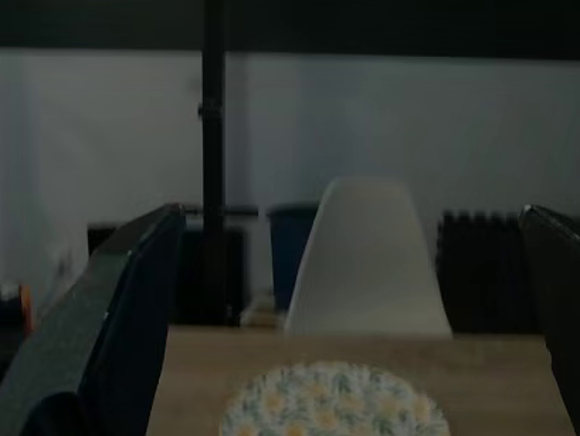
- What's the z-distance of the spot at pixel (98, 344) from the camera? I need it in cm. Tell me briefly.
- I'd estimate 7.1 cm.
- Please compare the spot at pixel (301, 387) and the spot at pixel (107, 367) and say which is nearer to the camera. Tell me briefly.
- I'd say the spot at pixel (107, 367).
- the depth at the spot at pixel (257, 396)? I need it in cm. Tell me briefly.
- Approximately 55.4 cm.
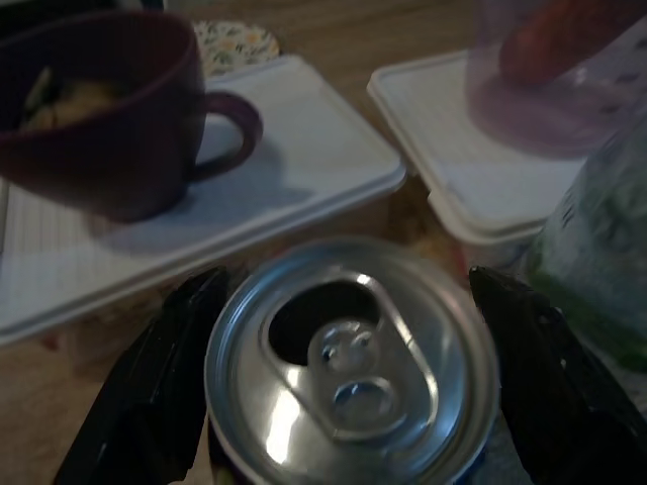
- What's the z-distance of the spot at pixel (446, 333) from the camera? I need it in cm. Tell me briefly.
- I'd estimate 7.4 cm.
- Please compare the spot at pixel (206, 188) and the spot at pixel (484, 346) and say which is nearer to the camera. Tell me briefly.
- I'd say the spot at pixel (484, 346).
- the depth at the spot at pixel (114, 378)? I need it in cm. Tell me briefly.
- Approximately 6.6 cm.
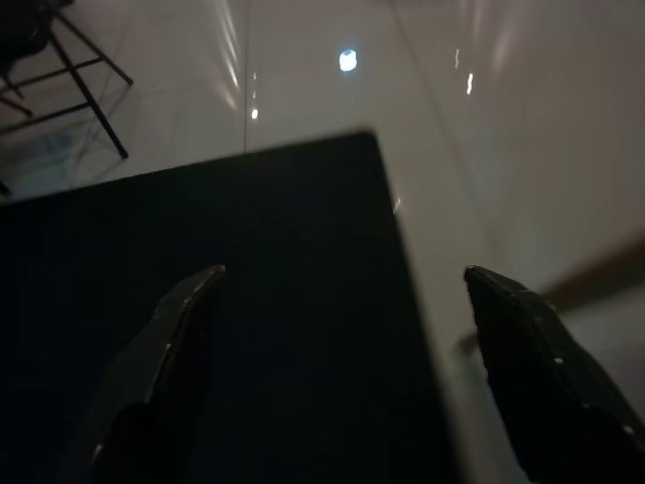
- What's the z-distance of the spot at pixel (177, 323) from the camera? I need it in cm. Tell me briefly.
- I'd estimate 7.8 cm.
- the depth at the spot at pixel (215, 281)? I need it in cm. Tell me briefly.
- Approximately 9.6 cm.
